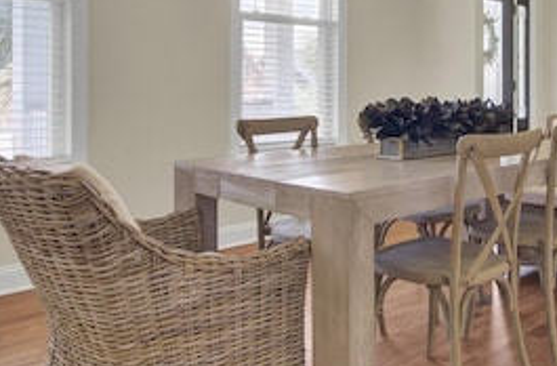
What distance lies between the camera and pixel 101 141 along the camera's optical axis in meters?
3.74

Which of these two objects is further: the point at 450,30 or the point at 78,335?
the point at 450,30

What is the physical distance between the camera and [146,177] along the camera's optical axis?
12.9 ft

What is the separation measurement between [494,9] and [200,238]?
5.00 meters

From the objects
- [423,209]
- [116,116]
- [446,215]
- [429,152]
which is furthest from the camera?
[116,116]

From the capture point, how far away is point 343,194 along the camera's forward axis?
1.72 m

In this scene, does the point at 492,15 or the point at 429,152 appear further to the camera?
the point at 492,15

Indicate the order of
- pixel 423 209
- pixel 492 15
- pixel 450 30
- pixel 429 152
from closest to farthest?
pixel 423 209
pixel 429 152
pixel 450 30
pixel 492 15

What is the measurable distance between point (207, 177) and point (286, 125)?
110cm

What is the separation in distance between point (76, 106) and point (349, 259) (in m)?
2.35

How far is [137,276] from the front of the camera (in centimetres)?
152

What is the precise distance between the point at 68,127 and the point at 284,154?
1424 mm

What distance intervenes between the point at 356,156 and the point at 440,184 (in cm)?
67

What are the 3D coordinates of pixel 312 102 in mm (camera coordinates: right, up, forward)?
(257, 595, 4679)

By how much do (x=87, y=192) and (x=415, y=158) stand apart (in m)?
1.36

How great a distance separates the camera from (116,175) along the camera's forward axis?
12.5 ft

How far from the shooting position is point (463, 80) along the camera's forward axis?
198 inches

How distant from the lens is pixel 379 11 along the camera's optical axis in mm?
4941

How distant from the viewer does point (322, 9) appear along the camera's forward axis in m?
4.63

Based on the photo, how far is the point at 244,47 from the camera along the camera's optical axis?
168 inches

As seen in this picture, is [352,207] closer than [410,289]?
Yes

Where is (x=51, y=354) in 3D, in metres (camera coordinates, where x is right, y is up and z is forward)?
(-0.60, -0.46, 1.93)

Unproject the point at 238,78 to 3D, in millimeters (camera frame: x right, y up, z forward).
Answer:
(-242, 679, 4196)
